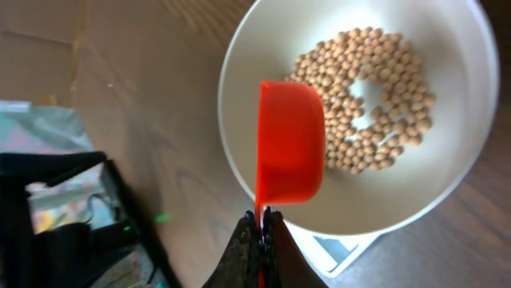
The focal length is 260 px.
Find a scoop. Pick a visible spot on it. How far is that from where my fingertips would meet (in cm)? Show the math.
Where the fingertips would meet: pixel (252, 238), depth ≈ 9.5 cm
Scoop: pixel (291, 116), depth ≈ 9.7 cm
Ahead = object depth − fingertip depth = 9.7 − 9.5 = 0.2 cm
Right of the fingertips ≈ 1.5 cm
Down from the fingertips ≈ -4.5 cm
Straight-line distance = √(ahead² + right² + down²) = √(0.2² + 1.5² + (-4.5)²) = 4.7 cm
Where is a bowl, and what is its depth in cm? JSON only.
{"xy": [366, 203], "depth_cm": 17.0}
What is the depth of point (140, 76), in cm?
50.5
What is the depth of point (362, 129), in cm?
19.7
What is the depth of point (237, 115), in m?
0.217
